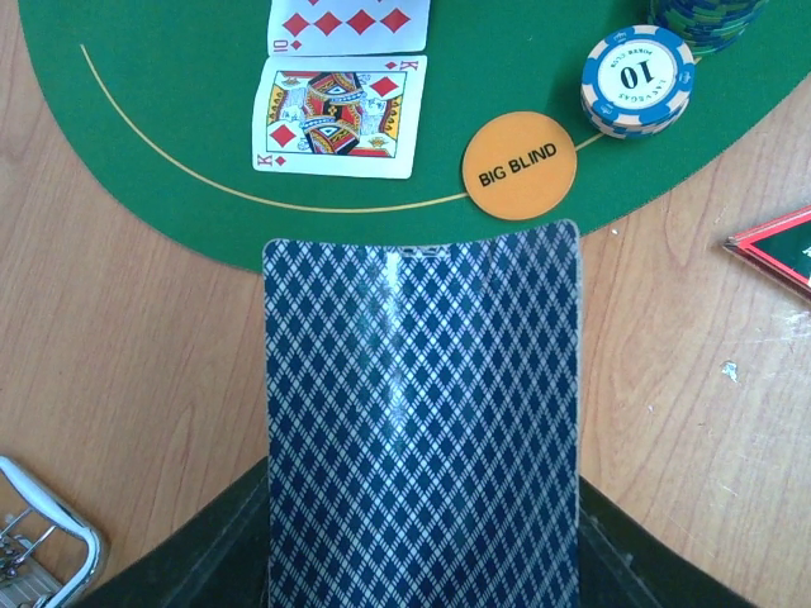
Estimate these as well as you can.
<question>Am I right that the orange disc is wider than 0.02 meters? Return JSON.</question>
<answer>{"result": true}</answer>
